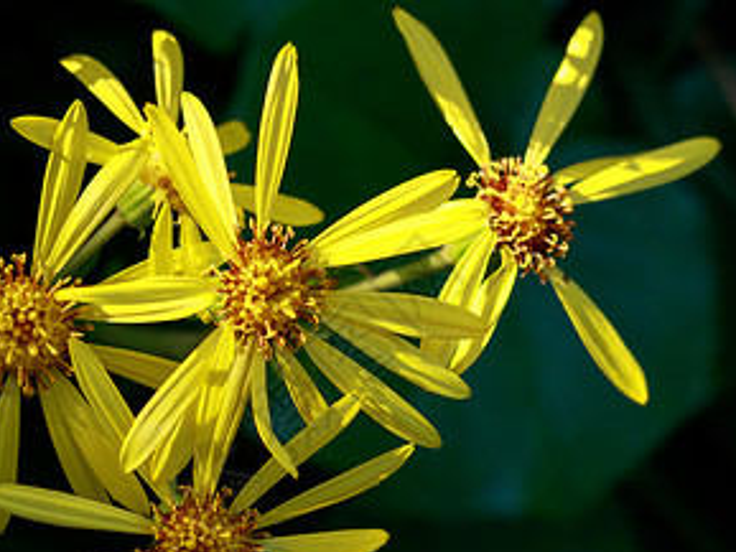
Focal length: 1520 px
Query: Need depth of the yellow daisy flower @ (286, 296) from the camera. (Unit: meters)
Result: 0.182 meters
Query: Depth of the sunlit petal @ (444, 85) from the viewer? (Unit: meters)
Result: 0.191 meters
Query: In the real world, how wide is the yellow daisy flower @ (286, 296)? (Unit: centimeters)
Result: 4.9 centimeters
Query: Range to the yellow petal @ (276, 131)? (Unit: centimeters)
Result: 17.1 centimeters
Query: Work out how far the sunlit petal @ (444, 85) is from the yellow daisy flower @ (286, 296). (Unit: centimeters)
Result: 3.5 centimeters
